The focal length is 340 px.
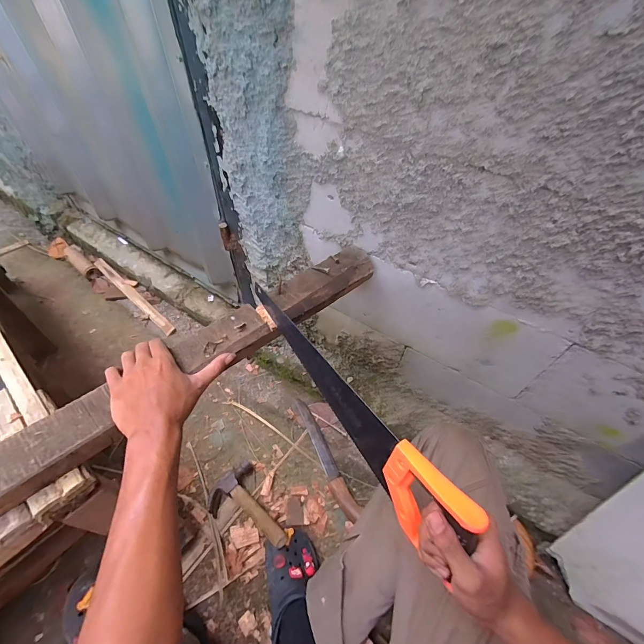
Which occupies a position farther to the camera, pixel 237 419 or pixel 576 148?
pixel 237 419

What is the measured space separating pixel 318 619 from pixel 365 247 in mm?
620

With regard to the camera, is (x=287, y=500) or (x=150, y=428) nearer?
(x=150, y=428)

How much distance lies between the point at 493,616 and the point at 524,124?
1.571 ft

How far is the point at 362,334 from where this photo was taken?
2.584 ft

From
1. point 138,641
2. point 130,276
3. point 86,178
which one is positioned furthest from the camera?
point 130,276

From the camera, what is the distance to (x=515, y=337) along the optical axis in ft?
1.819

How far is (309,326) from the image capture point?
89.5cm

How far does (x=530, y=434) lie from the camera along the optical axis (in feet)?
2.271

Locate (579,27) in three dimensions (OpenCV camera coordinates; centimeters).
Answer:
(22.5, -25.8, 29.5)

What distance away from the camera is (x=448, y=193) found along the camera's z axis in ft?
1.493

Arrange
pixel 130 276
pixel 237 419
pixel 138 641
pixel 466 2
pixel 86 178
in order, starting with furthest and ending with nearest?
1. pixel 130 276
2. pixel 86 178
3. pixel 237 419
4. pixel 466 2
5. pixel 138 641

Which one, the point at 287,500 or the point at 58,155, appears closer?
the point at 287,500

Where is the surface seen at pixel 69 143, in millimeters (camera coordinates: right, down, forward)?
(-722, -512, 966)

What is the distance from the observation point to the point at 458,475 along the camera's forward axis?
0.542 metres

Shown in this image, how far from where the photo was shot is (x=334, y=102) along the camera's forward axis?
18.11 inches

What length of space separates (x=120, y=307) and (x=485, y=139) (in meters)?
1.146

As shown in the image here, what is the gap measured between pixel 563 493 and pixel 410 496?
1.854 feet

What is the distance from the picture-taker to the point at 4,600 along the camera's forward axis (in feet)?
2.002

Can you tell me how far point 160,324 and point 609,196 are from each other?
3.604ft

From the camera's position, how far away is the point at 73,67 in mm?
691

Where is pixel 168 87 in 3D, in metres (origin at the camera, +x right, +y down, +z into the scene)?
(-0.267, -0.408, 0.588)

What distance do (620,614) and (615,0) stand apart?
36.54 inches
